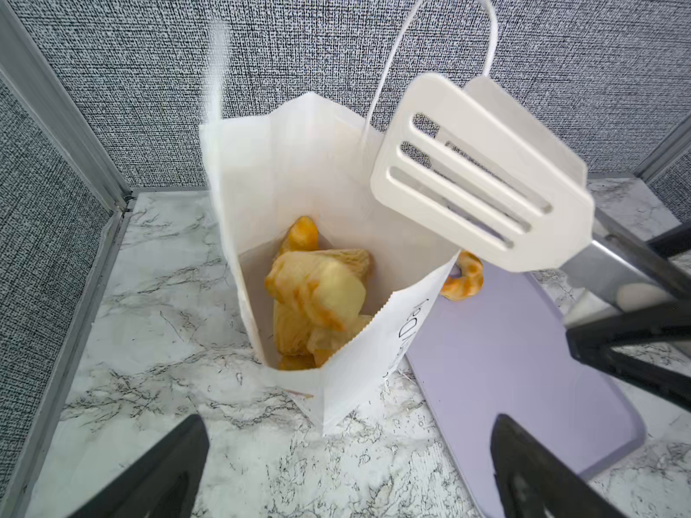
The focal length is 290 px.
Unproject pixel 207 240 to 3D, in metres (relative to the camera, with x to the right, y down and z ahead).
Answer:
(-0.238, -0.030, 0.502)

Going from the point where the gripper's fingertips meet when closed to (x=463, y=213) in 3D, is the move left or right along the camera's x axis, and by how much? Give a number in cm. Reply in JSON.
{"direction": "right", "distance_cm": 5.5}

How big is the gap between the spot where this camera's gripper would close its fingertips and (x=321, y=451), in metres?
0.306

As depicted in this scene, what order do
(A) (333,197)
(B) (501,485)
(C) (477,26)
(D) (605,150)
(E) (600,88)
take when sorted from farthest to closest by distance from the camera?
(D) (605,150) > (E) (600,88) > (C) (477,26) > (A) (333,197) > (B) (501,485)

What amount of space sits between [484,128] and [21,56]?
0.592 m

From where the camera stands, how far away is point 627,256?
119 mm

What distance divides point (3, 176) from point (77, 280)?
16.7 cm

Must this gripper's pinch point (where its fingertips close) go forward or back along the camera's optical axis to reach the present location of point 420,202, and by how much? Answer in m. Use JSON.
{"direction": "forward", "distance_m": 0.042}

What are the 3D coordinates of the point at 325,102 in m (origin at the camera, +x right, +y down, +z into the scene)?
(-0.018, -0.130, 0.261)

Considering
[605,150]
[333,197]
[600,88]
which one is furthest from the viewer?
[605,150]

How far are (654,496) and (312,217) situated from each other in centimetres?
53.3

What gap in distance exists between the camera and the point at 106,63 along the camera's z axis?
423 mm

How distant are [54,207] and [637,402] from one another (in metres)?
0.907

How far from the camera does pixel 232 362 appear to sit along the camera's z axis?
39.6 centimetres

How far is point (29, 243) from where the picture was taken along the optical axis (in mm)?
406

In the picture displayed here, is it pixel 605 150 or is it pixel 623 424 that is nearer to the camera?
pixel 623 424

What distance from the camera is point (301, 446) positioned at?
35.0 centimetres

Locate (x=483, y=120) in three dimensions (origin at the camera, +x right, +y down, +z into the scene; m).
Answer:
(0.053, -0.049, 0.111)

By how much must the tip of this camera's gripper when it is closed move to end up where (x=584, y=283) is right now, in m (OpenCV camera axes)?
(0.106, -0.043, 0.035)

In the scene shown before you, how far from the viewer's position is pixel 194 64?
0.442 m

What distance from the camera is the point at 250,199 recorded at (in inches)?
11.96

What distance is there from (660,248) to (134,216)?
0.659 meters

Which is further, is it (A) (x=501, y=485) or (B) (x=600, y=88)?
(B) (x=600, y=88)

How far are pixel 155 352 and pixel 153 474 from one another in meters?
0.405

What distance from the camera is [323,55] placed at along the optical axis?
458mm

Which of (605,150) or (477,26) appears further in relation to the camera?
(605,150)

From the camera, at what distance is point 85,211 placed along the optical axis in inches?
20.23
